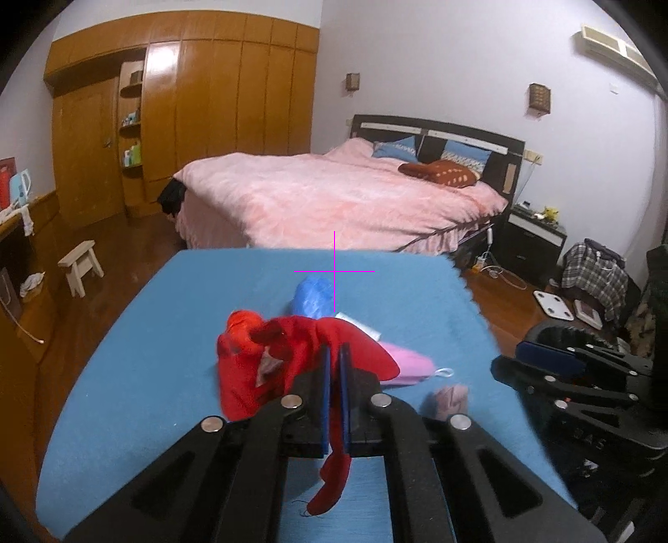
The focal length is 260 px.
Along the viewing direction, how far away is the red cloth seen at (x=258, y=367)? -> 19.2 cm
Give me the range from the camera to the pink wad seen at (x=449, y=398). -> 21.4 cm
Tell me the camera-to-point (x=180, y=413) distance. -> 19.9 cm
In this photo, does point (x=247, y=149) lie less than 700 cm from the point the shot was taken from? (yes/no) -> yes
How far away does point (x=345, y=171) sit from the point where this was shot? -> 140.5 cm
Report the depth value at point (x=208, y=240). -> 100.0 cm
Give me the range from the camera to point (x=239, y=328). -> 25.9 cm
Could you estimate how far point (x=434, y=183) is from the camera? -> 138.6 cm
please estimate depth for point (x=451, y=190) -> 132.1 cm
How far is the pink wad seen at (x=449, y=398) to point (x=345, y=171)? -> 142.4 cm
